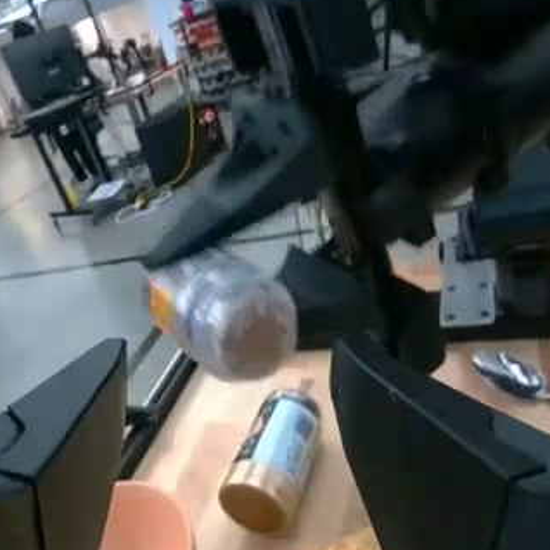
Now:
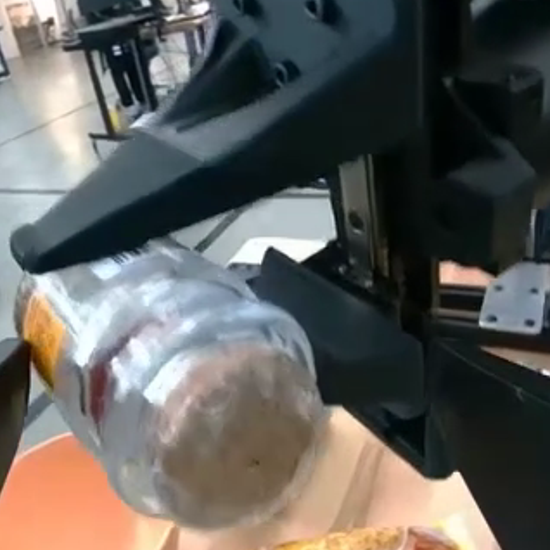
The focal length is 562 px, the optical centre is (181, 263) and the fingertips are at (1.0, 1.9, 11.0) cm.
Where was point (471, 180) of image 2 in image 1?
[380, 197]
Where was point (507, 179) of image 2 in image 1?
[399, 195]
